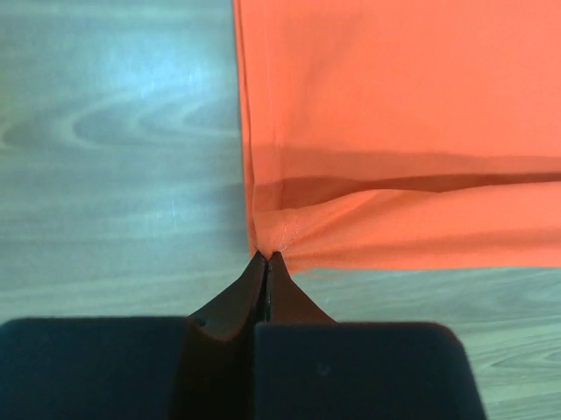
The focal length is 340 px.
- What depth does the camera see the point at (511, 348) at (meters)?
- 0.268 meters.
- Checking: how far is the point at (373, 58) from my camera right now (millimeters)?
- 175 millimeters.
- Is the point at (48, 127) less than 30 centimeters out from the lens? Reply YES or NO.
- YES.
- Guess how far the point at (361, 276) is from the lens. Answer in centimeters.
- 22.8 centimeters.
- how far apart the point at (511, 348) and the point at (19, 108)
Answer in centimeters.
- 36.4 centimeters.
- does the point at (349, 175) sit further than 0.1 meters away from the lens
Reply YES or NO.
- YES.
